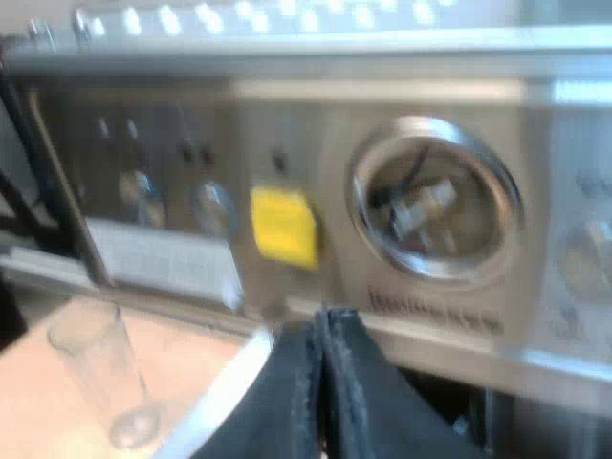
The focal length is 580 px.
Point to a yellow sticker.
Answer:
(285, 226)

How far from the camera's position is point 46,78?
0.198 metres

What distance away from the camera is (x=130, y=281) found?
241 millimetres

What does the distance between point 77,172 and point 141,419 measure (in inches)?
12.22

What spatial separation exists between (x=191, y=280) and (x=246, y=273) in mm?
27

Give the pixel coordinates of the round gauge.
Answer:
[435, 201]

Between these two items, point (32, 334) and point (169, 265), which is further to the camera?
point (32, 334)

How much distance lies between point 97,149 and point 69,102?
0.018 metres

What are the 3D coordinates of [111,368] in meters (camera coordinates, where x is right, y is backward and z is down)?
(-0.148, -0.427, 0.094)

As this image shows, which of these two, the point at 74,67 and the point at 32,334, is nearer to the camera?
the point at 74,67

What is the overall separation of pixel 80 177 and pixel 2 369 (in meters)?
0.445

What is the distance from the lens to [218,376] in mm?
523

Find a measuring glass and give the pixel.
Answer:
(100, 373)

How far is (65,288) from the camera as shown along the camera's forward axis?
666 mm

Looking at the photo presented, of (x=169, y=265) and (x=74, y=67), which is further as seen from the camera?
(x=169, y=265)

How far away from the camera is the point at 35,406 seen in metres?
0.524

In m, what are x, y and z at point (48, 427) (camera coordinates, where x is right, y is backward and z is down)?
(-0.226, -0.499, 0.160)

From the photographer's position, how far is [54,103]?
0.669 ft

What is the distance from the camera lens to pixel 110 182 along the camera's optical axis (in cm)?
21.4

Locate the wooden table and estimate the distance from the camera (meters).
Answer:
(38, 402), 0.529 meters

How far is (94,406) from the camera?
444 mm
